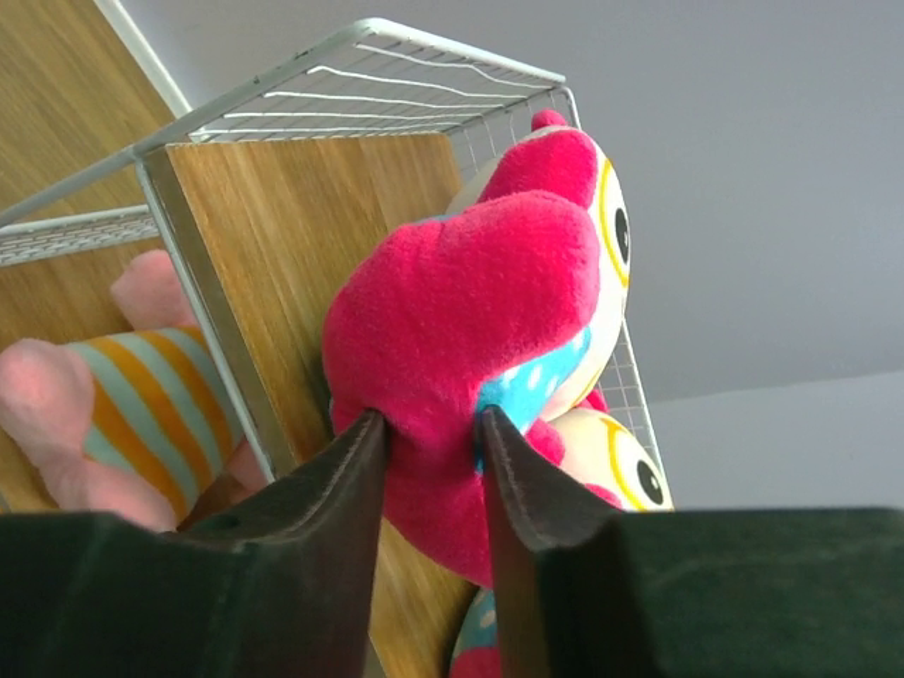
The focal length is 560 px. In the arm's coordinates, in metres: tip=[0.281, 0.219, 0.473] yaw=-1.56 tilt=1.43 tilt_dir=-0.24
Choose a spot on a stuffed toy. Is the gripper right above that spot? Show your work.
Stuffed toy: pixel (123, 420)
Where the gripper would land: (111, 469)
Gap right in the picture ≈ 0.001 m
Gap up in the picture ≈ 0.020 m
Picture right, in the arm's axes = (cos(yaw), sin(yaw)) = (cos(-1.56), sin(-1.56)) = (0.011, -1.000)
Picture up, in the arm's axes = (-sin(yaw), cos(yaw)) = (1.000, 0.011)
Move = gap right × picture right + gap up × picture up = 0.001 × (0.011, -1.000) + 0.020 × (1.000, 0.011) = (0.020, -0.001) m
Target = tip + move = (0.281, 0.219) + (0.020, -0.001) = (0.301, 0.218) m
Length of the move = √(0.020² + (-0.001)²) = 0.02002 m
Lined up (within 0.02 m)? 0.02002 ≥ 0.02, so no
